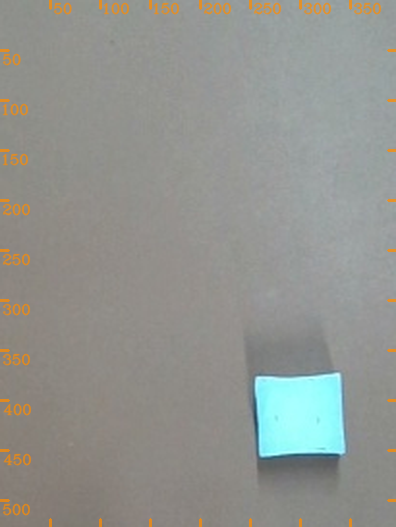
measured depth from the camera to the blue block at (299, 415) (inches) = 22.6
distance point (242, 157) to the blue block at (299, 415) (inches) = 8.7
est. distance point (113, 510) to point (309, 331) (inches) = 8.6
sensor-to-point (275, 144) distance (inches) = 25.5
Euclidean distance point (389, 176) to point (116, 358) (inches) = 10.3
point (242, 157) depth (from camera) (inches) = 25.5
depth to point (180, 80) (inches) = 26.3
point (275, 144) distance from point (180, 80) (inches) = 3.9
